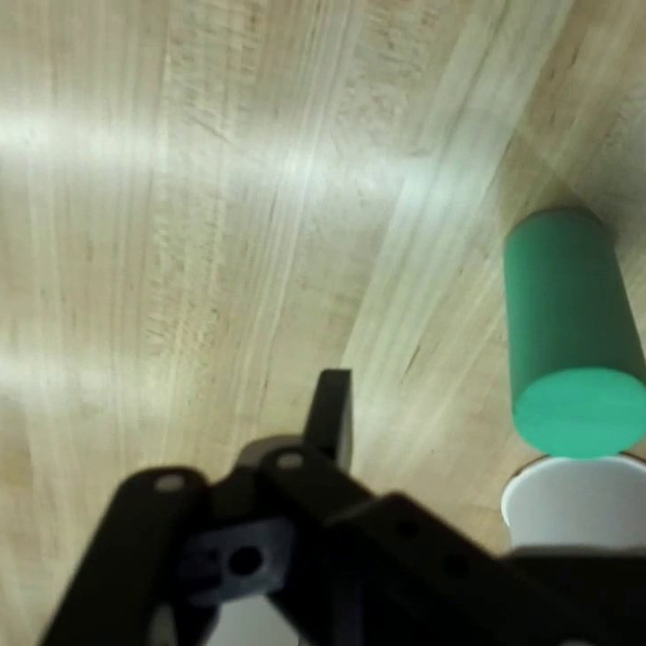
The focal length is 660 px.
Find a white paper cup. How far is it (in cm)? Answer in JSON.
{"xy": [578, 503], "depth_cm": 28.7}
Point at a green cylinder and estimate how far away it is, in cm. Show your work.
Pixel: (578, 369)
Edges: (509, 338), (636, 329)
Span in pixels = sqrt((636 - 509)^2 + (338 - 329)^2) = 127 px
True span: about 3.4 cm
Depth = focal length * true span / span in pixels = 660 * 3.4 / 127 = 17.7 cm
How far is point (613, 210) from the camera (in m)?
0.23
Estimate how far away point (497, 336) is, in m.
0.27
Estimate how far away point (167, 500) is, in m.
0.10
